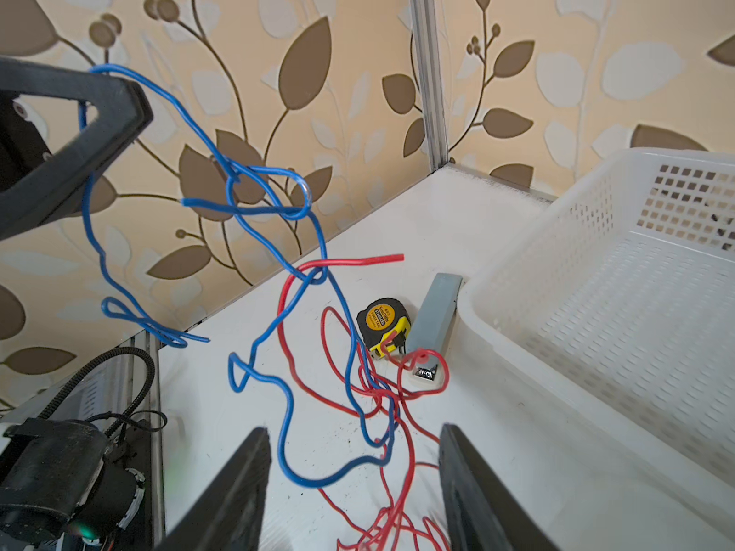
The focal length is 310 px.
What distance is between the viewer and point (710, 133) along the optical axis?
373 mm

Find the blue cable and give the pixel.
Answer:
[252,191]

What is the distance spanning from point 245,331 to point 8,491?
0.300 m

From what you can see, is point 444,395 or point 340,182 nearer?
point 444,395

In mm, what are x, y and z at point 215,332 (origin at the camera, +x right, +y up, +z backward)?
(-272, -95, -543)

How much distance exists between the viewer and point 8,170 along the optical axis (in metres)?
0.122

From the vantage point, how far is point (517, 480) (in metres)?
0.299

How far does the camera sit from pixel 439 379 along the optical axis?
0.376 m

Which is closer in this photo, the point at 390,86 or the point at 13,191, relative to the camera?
the point at 13,191

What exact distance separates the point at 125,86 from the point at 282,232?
0.548 meters

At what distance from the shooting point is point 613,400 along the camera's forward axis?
0.318m

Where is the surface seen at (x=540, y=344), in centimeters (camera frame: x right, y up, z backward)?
(20.2, -7.5, -37.5)

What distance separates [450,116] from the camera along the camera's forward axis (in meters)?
0.694

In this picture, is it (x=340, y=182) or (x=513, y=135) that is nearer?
(x=513, y=135)

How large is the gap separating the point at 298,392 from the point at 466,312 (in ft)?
0.813

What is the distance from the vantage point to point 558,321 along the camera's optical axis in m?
0.390

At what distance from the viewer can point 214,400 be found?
445mm

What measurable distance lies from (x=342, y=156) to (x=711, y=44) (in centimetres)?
52.4
